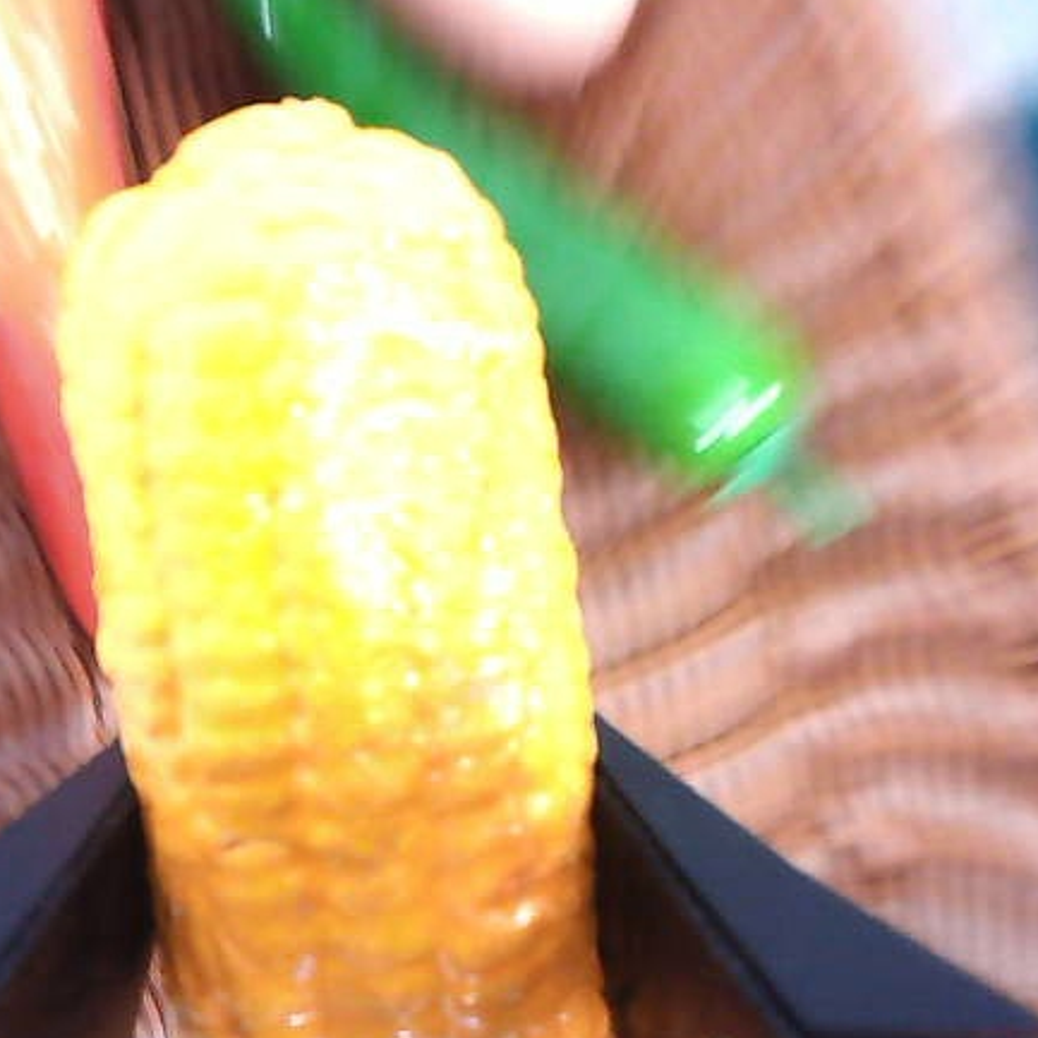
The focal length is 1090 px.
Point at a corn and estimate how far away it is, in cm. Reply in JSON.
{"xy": [303, 389], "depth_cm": 8.6}
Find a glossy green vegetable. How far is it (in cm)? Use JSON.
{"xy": [655, 353], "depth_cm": 19.0}
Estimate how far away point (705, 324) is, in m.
0.189
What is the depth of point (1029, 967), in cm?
19.0
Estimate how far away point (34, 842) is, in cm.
9.1
